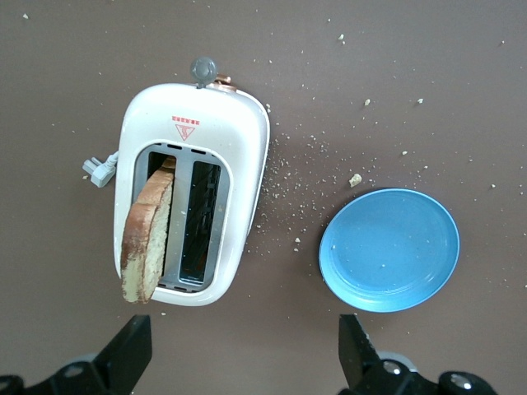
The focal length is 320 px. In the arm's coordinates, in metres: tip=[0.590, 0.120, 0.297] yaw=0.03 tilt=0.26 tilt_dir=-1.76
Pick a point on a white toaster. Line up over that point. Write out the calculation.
White toaster: pixel (239, 147)
Where the gripper would land: (270, 172)
Gap right in the image ≈ -0.019 m
Gap up in the image ≈ 0.065 m
Image right, in the arm's axes = (cos(yaw), sin(yaw)) = (cos(0.03), sin(0.03)) = (1.000, 0.030)
Image up, in the arm's axes = (-sin(yaw), cos(yaw)) = (-0.030, 1.000)
Move = gap right * image right + gap up * image up = -0.019 * (1.000, 0.030) + 0.065 * (-0.030, 1.000) = (-0.021, 0.064) m
Goal = tip + move = (0.590, 0.120) + (-0.021, 0.064) = (0.569, 0.184) m
Length of the move = sqrt((-0.021)^2 + 0.064^2) = 0.067 m
Lined up before moving (within 0.02 m)? 0.067 >= 0.02, so no
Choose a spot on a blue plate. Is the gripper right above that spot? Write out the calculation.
Blue plate: pixel (389, 248)
Where the gripper would land: (270, 172)
Gap right in the image ≈ 0.175 m
Gap up in the image ≈ -0.114 m
Image right, in the arm's axes = (cos(yaw), sin(yaw)) = (cos(0.03), sin(0.03)) = (1.000, 0.030)
Image up, in the arm's axes = (-sin(yaw), cos(yaw)) = (-0.030, 1.000)
Move = gap right * image right + gap up * image up = 0.175 * (1.000, 0.030) + (-0.114) * (-0.030, 1.000) = (0.178, -0.109) m
Goal = tip + move = (0.590, 0.120) + (0.178, -0.109) = (0.768, 0.011) m
Length of the move = sqrt(0.178^2 + (-0.109)^2) = 0.209 m
Lined up (within 0.02 m)? 0.209 >= 0.02, so no
